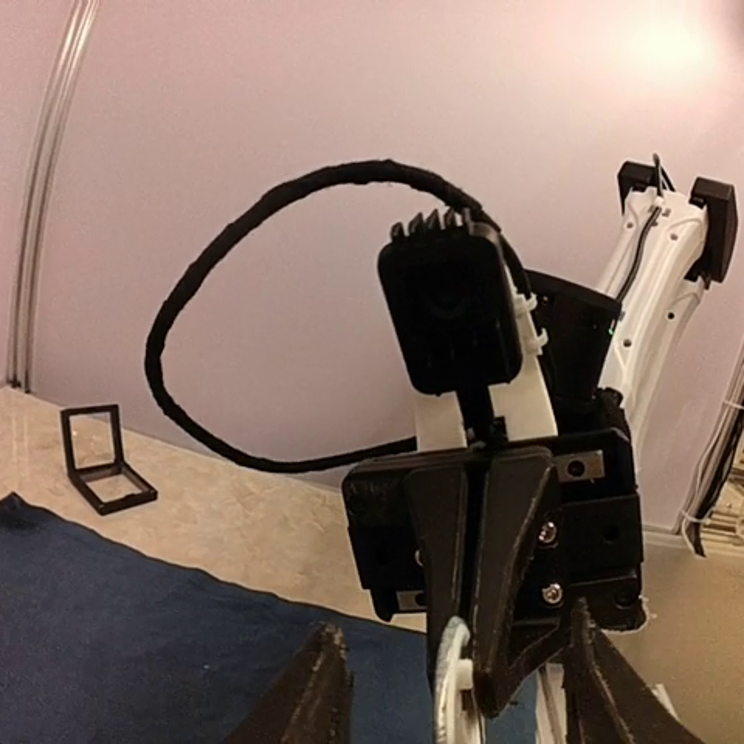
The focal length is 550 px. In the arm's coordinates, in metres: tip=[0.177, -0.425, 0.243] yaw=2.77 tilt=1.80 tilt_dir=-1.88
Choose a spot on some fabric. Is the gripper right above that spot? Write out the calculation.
Fabric: at (86, 639)
Where the gripper would land: (445, 672)
Error right in the image ≈ -0.204 m
Error up in the image ≈ 0.164 m
Image right, in the arm's axes = (cos(yaw), sin(yaw)) = (cos(2.77), sin(2.77)) = (-0.932, 0.363)
Image up, in the arm's axes = (-sin(yaw), cos(yaw)) = (-0.363, -0.932)
Move = error right * image right + error up * image up = -0.204 * (-0.932, 0.363) + 0.164 * (-0.363, -0.932) = (0.131, -0.227) m
Target = tip + move = (0.177, -0.425) + (0.131, -0.227) = (0.308, -0.652) m
Distance to move = sqrt(0.131^2 + (-0.227)^2) = 0.262 m
Lined up (within 0.02 m)? 0.262 >= 0.02, so no
